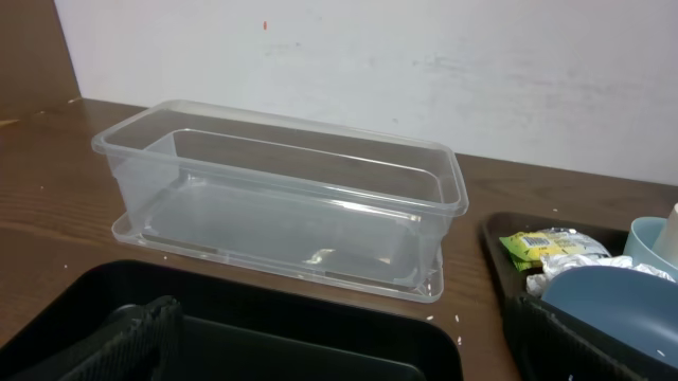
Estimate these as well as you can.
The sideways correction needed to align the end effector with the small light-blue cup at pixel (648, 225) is 33.8 cm to the right.
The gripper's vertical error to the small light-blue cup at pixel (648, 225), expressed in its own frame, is 12.7 cm down.
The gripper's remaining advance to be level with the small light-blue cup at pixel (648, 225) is 25.0 cm.
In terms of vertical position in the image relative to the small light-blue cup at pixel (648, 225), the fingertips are further down.
